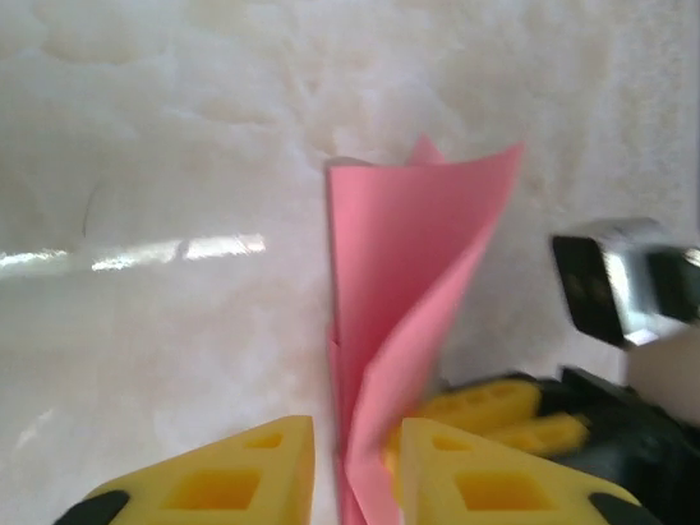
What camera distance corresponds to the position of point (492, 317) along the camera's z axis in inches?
9.62

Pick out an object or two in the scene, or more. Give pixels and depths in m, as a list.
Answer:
- paper (401, 265): 0.192 m

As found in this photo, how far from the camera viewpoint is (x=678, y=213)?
0.483 meters

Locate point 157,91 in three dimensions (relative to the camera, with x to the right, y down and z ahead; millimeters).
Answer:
(-48, -43, 124)

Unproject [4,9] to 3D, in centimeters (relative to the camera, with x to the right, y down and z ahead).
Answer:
(-7.0, -5.2, 10.1)

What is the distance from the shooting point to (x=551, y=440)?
150 mm

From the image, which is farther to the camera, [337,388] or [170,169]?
[337,388]

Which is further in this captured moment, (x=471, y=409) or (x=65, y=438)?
(x=471, y=409)

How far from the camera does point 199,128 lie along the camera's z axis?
0.436 ft

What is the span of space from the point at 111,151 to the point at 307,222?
0.062 m

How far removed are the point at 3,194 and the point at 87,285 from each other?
0.026 meters

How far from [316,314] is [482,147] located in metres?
0.119

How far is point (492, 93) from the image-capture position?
23.3 cm

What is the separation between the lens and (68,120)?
0.111 metres

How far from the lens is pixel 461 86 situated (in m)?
0.216

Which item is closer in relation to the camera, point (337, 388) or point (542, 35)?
point (337, 388)

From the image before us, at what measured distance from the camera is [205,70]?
0.436 ft
